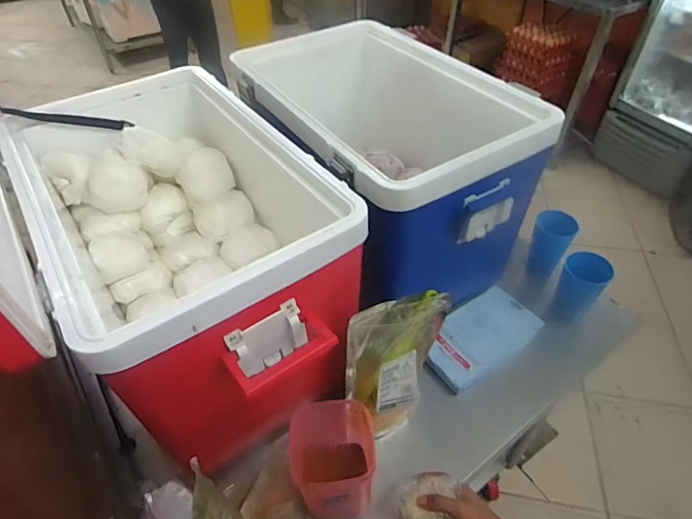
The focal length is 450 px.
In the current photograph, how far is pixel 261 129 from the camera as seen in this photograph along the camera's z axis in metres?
0.614

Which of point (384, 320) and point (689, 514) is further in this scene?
point (689, 514)

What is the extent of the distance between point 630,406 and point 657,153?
4.786 feet

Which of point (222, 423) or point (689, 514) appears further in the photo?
point (689, 514)

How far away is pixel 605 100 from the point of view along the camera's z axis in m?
2.416

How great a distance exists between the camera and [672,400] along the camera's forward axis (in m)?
1.546

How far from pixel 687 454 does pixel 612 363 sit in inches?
13.21

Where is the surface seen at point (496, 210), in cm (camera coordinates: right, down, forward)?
(21.2, -6.9, 62.6)

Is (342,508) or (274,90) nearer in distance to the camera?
(342,508)

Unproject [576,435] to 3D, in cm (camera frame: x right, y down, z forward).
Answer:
(80.4, 61.6, 155.6)

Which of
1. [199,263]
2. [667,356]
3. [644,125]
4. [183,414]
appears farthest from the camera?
[644,125]

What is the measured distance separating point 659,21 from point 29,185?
2709mm

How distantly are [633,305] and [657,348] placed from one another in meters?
0.267

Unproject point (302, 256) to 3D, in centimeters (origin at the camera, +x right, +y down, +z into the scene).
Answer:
(-4.5, -0.4, 45.9)

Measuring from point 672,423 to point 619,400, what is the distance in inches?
6.32

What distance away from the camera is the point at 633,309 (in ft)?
6.178

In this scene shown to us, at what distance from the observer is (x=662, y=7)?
6.837 feet

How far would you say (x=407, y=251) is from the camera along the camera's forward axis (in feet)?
1.990

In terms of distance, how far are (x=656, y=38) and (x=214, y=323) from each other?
8.985ft

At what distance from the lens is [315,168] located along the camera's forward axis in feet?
1.788

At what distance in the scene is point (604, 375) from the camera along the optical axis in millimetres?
1612

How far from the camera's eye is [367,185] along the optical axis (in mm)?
540

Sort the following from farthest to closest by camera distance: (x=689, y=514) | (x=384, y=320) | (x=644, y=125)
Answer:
(x=644, y=125) > (x=689, y=514) > (x=384, y=320)
